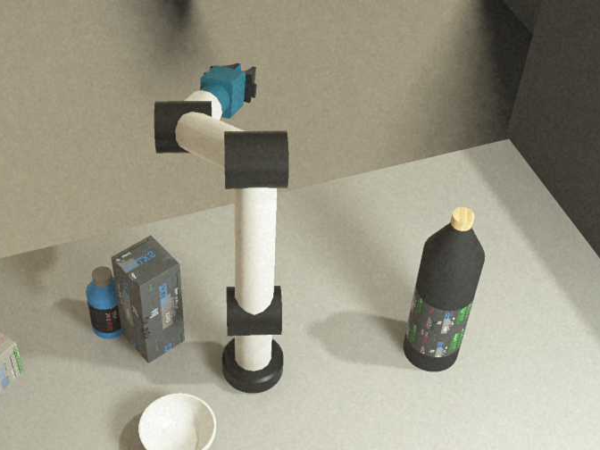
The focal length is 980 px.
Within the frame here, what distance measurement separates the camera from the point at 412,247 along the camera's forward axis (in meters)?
1.709

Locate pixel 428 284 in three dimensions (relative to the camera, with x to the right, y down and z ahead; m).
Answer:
(0.183, 0.085, 1.401)

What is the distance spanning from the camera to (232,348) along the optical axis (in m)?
1.502

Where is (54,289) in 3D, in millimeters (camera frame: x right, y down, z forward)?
(-406, 107, 1609)

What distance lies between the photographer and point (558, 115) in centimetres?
173.1

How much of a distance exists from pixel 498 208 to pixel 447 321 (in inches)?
16.27

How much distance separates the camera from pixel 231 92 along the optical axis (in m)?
1.440

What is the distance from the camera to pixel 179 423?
56.82 inches

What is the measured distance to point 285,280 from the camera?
5.397ft

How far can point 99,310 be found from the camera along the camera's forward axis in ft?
4.899

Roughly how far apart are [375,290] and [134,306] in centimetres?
42.1

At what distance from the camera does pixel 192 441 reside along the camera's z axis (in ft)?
4.673

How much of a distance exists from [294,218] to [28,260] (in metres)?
0.465

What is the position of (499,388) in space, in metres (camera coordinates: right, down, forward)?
(0.309, 0.254, 1.517)

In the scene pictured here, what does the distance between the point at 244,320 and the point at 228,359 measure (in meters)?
0.134

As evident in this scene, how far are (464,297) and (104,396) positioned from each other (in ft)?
1.829

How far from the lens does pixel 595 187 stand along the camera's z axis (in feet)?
5.491

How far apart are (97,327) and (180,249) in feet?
0.730
